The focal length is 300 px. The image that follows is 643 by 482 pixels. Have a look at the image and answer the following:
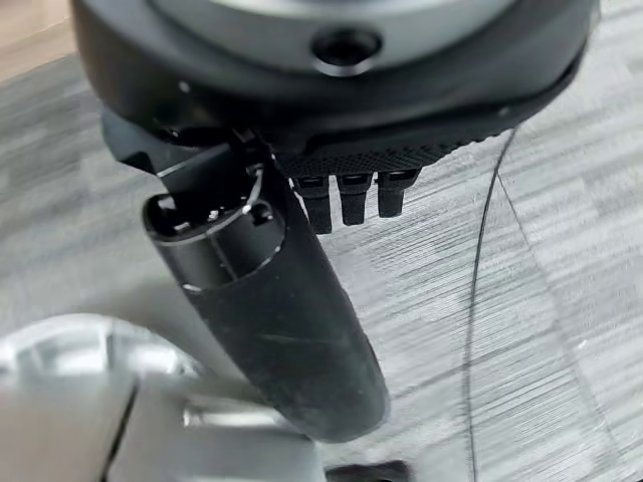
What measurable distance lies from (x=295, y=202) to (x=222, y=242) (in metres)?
0.023

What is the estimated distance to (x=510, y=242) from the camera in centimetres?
58.1

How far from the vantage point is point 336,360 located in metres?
0.110

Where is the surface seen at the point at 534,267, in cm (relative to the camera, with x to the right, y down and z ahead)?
(40.4, 3.1, 57.7)

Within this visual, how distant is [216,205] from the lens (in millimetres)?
74

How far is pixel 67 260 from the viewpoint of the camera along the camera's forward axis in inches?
23.34

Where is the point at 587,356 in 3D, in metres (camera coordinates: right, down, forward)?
(0.492, 0.196, 0.563)

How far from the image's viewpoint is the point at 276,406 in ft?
0.374

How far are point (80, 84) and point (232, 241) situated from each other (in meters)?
0.783

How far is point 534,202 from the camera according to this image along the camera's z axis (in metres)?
0.585

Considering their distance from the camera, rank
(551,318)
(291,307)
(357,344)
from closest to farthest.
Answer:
1. (291,307)
2. (357,344)
3. (551,318)

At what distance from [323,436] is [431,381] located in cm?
49.9

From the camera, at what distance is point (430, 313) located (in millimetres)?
574

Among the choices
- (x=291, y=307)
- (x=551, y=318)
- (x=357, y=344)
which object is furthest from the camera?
(x=551, y=318)

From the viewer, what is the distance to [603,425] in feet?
1.811

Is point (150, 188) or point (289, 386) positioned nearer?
point (289, 386)

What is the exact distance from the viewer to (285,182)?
0.258 feet

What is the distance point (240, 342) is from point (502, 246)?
615 millimetres

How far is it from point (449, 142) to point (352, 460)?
2.088 ft

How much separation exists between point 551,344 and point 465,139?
0.667 metres

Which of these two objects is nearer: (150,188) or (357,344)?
(357,344)

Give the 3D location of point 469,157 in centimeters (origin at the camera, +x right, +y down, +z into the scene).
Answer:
(28.9, -18.3, 59.4)
